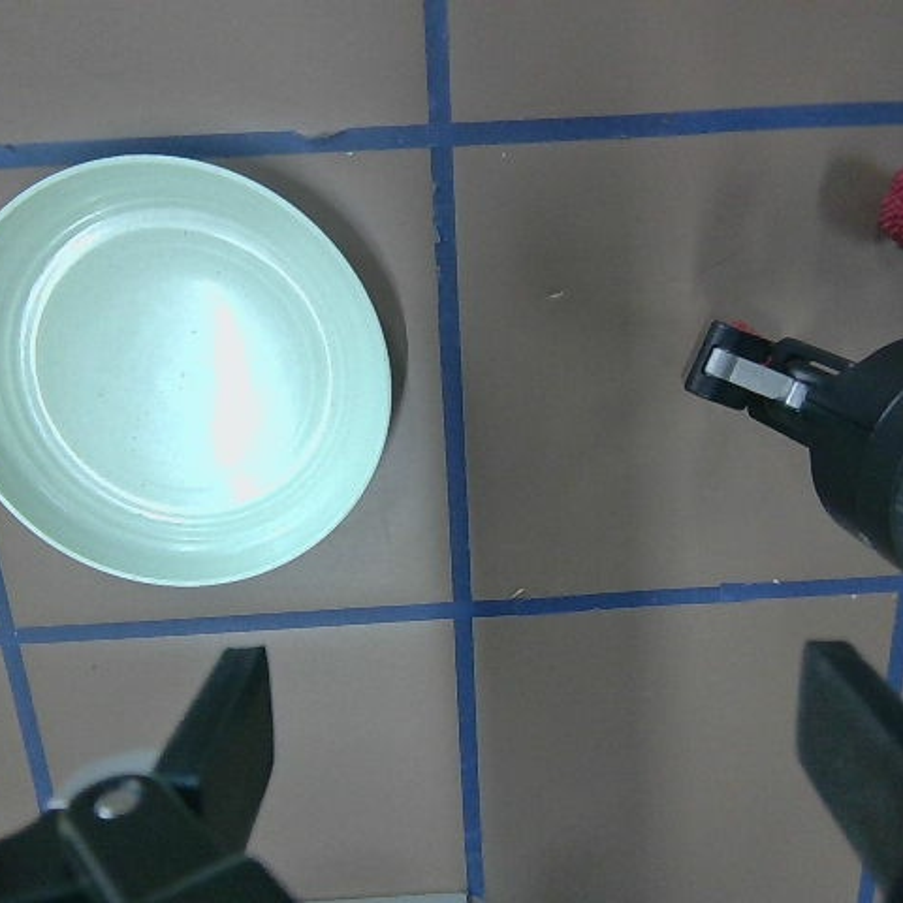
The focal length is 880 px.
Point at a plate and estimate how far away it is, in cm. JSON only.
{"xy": [164, 358], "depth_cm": 41.3}
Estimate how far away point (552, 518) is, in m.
0.452
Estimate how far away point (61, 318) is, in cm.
40.3
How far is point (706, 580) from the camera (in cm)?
46.8
